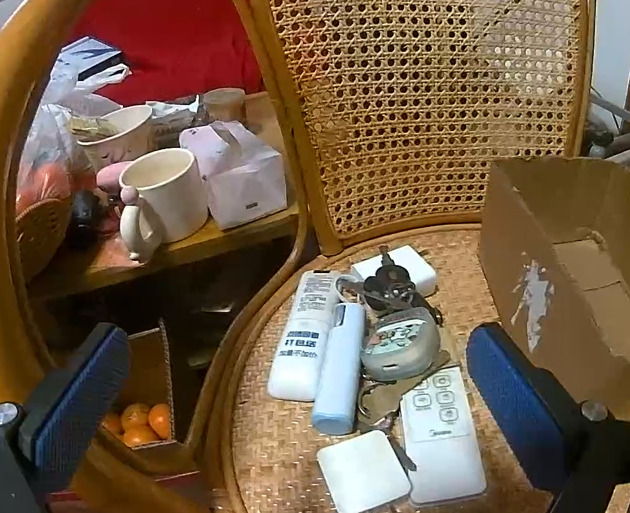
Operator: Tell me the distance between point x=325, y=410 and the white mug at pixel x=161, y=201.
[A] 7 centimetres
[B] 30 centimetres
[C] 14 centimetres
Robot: B
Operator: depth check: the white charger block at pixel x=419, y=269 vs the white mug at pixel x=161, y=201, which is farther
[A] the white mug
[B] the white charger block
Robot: A
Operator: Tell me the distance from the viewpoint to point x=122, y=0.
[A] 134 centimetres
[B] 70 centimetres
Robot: A
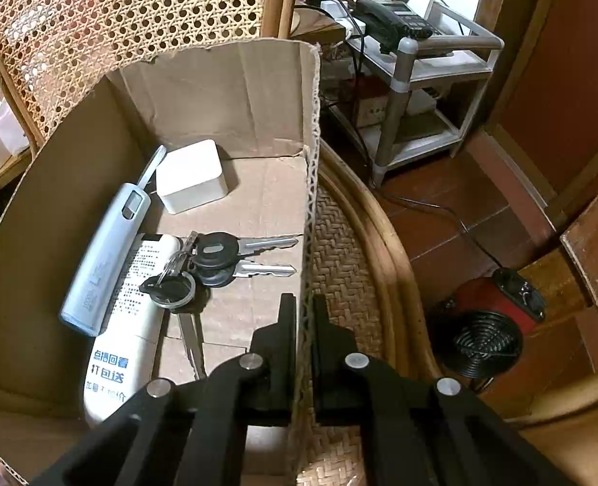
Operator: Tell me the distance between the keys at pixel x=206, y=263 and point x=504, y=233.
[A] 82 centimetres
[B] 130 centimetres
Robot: A
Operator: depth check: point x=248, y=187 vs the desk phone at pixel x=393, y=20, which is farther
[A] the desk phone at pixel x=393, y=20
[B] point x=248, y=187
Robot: A
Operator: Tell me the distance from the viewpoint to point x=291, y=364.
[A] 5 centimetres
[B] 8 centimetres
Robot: B
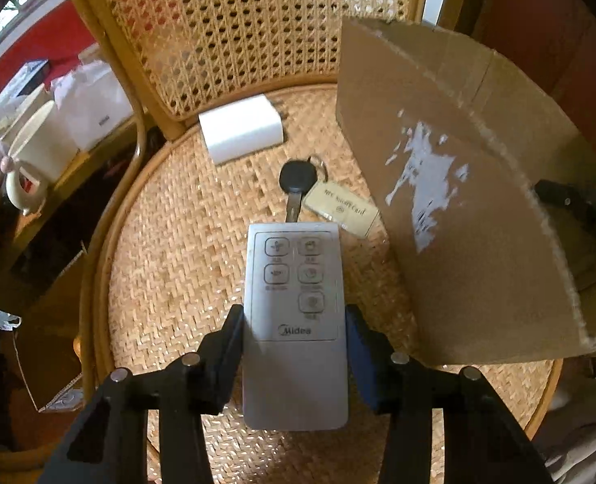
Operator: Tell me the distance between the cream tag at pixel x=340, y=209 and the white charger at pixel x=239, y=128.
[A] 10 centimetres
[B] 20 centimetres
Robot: A
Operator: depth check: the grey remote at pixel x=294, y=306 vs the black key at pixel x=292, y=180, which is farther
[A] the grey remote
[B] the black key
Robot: B
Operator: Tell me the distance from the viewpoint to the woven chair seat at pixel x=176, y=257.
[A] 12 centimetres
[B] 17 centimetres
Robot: B
